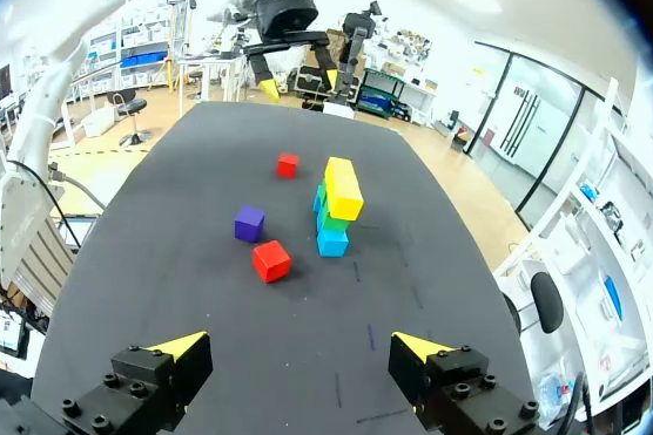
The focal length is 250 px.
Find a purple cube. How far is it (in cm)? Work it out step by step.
Pixel: (248, 223)
Endpoints: (245, 240), (253, 207)
Span in the image = sqrt((253 - 245)**2 + (240 - 207)**2) = 34 px
Actual span ~ 4.3 cm
Depth = focal length * actual span / span in the image = 250 * 4.3 / 34 = 31.6 cm
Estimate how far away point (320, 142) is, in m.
0.552
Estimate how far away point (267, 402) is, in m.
0.191
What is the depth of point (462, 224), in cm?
45.9
